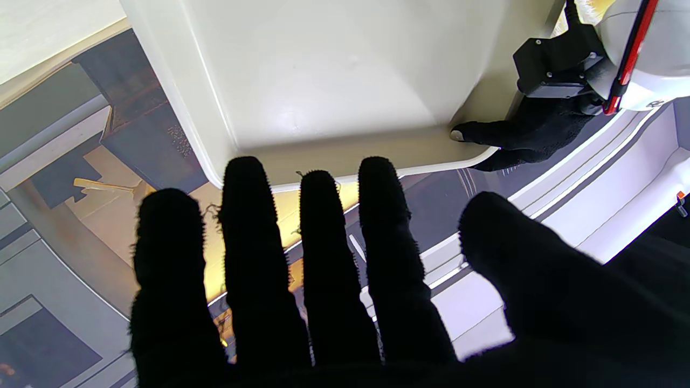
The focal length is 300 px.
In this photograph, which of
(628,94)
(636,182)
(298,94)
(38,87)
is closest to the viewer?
(628,94)

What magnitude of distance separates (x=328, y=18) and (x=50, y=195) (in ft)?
1.66

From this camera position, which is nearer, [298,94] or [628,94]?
[628,94]

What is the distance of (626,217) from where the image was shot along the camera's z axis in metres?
0.88

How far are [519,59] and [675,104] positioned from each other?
3.687ft

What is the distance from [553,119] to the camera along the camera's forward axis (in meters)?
0.26

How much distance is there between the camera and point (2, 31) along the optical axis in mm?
294

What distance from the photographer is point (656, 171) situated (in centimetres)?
90.2

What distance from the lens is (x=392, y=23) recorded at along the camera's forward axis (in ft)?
0.93

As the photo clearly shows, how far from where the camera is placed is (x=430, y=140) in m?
0.36

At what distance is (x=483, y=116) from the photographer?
0.33 meters

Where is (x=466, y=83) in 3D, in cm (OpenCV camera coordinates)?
(14.2, -12.3, 33.0)

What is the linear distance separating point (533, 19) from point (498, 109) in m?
0.09

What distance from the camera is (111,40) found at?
0.44 metres

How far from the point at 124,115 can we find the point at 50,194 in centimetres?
16.9

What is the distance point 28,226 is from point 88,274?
0.11 meters

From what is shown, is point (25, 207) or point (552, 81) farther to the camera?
point (25, 207)

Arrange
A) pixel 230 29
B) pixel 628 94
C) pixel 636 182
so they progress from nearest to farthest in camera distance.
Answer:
pixel 628 94 → pixel 230 29 → pixel 636 182

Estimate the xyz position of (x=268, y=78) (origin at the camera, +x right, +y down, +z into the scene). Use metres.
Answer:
(-0.074, -0.118, 0.303)

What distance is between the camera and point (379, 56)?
11.99 inches

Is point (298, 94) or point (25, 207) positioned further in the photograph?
point (25, 207)

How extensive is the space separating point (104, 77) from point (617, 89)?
60.9 cm

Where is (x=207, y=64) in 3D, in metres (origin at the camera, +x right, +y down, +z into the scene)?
(-0.129, -0.125, 0.285)
